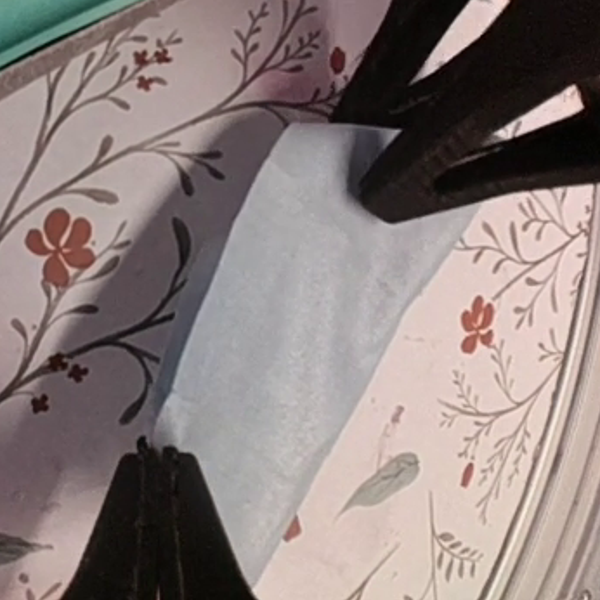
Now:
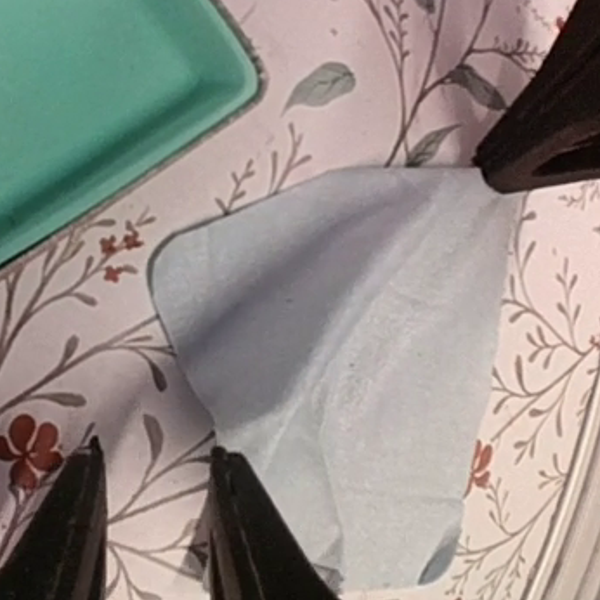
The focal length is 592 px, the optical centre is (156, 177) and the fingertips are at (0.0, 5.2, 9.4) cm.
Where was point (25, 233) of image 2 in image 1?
[76, 17]
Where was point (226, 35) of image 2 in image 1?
out of view
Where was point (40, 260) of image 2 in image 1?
[81, 62]
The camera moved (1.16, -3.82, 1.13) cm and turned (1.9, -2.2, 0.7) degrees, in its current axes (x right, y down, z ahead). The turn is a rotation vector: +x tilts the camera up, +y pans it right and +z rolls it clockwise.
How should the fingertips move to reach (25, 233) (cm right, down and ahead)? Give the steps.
Same point in image 1: (76, 17)
Lens distortion: small
Corrected for the turn = (76, 17) rotated by (-1.9, 2.2, -0.7) degrees = (98, 39)
Parallax in y = 39 − 233 = -194 px
Pixels from centre = 39 − 177 = -138 px
Depth = (focal length × move down − pixels from centre × move ahead) / parallax = (592 × (-3.82) − (-138) × 1.13) / (-194) = (-2261.44 − (-155.94)) / (-194) = -2105.5 / (-194) = 10.9 cm
Right of the camera = (x − centre x) × depth / focal length = (25 − 156) × 10.9 / 592 = -2.4 cm
Down from the camera = (y − centre y) × depth / focal length = (233 − 177) × 10.9 / 592 = 1.0 cm
From the fingertips = (right, down, depth) − fingertips = (-2.4, 1.0, 10.9) − (0.0, 5.2, 9.4) = (-2.4, -4.2, 1.5) cm
Between the fingers? no
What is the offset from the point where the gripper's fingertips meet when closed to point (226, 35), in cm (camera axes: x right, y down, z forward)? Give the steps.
Same point in image 1: out of view, so can't triangulate
Depth by eye ≈ 12.9 cm
Right of the camera = (x − centre x) × depth / focal length = (226 − 156) × 12.9 / 592 = 1.5 cm
Down from the camera = (y − centre y) × depth / focal length = (35 − 177) × 12.9 / 592 = -3.1 cm
From the fingertips = (right, down, depth) − fingertips = (1.5, -3.1, 12.9) − (0.0, 5.2, 9.4) = (1.5, -8.3, 3.5) cm
Between the fingers? no
